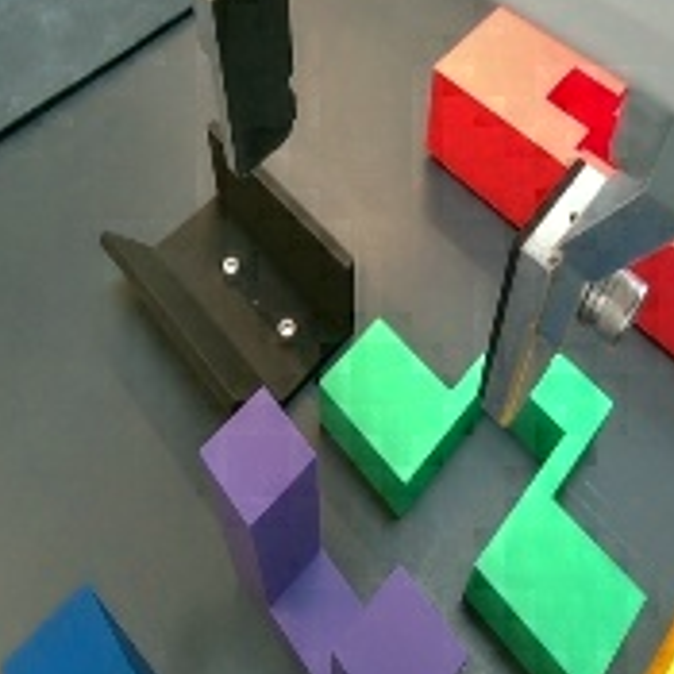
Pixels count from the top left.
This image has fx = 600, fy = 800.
Point (163, 263) lies at roughly 371 mm from the camera.
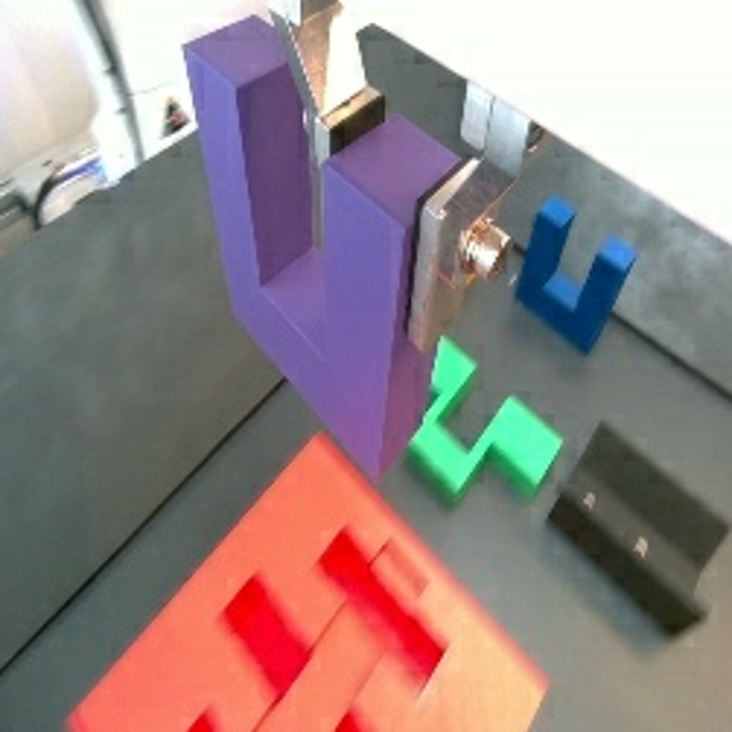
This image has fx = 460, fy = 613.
Point (191, 185) lies at roughly 434 mm from the camera.
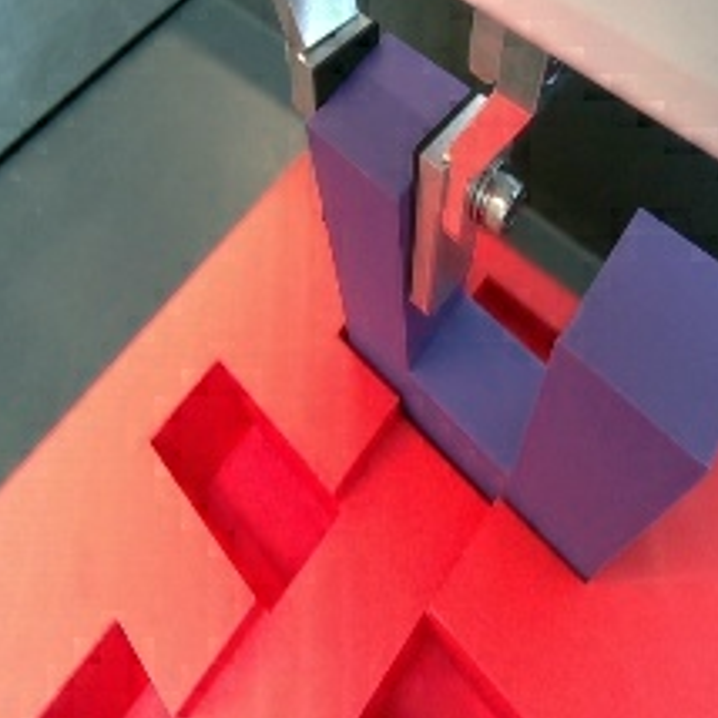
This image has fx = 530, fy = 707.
Point (457, 149) lies at roughly 109 mm from the camera.
